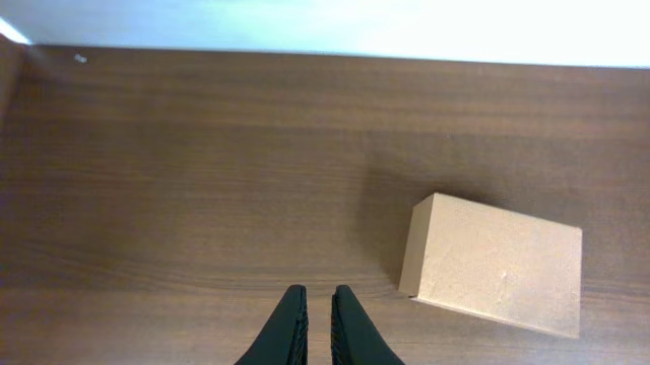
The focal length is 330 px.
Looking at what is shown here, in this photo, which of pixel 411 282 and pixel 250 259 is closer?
pixel 411 282

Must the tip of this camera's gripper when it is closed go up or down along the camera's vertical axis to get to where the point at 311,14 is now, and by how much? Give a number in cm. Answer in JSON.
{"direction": "up", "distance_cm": 30.2}

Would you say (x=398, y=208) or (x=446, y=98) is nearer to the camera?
(x=398, y=208)

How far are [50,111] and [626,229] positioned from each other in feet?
3.248

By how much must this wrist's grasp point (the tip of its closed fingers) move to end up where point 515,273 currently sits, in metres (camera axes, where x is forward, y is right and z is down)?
(0.306, 0.232, 0.076)

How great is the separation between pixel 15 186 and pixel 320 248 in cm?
50.4

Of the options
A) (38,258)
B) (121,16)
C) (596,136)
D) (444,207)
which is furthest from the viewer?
(596,136)

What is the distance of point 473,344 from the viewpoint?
0.479 metres

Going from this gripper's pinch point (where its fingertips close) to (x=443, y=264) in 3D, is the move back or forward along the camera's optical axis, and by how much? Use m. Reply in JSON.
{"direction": "forward", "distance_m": 0.309}

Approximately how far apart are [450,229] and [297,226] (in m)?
0.228

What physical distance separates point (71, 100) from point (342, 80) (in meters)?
0.480

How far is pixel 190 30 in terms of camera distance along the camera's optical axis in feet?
1.848

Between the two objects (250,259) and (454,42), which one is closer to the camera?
(250,259)

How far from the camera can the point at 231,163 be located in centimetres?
54.7

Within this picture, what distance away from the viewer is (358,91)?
1.937 feet

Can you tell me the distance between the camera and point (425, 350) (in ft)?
1.559

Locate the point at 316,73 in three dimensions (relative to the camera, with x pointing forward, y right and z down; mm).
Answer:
(599, -19, -200)

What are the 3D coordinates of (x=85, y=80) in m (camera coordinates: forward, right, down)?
(0.585, -0.432, -0.185)

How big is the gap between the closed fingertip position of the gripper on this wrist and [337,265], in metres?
0.421

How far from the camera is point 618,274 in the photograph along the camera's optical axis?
51.2 cm

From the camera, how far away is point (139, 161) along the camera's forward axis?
545 millimetres

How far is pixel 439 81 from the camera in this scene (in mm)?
600

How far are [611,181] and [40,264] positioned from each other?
3.052 feet

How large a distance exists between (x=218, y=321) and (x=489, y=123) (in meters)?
0.550

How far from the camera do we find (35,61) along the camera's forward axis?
23.38 inches

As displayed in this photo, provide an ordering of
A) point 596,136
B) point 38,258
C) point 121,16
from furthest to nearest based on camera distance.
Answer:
point 596,136
point 121,16
point 38,258

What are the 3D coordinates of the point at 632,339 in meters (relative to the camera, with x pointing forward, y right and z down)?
(0.486, 0.453, 0.231)
